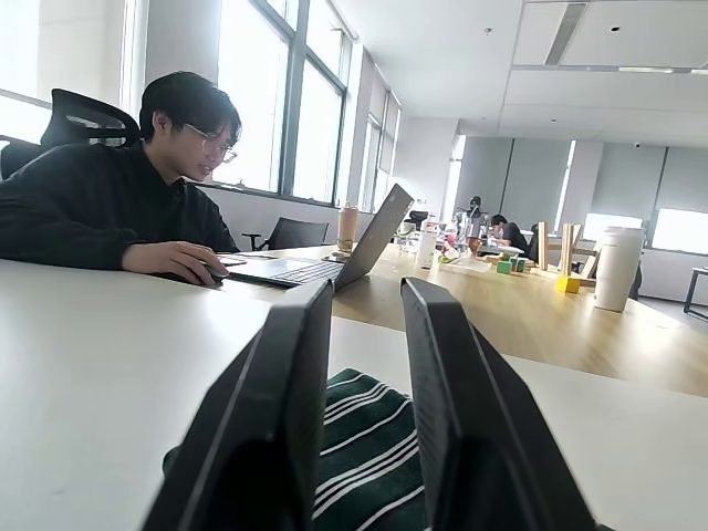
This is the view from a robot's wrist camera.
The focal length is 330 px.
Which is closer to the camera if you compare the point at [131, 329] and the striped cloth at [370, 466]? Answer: striped cloth at [370, 466]
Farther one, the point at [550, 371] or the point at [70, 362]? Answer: point at [550, 371]
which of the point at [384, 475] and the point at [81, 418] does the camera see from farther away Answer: point at [81, 418]
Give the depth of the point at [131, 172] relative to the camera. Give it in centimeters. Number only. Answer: 79.6
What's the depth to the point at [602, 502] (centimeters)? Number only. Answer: 20.5
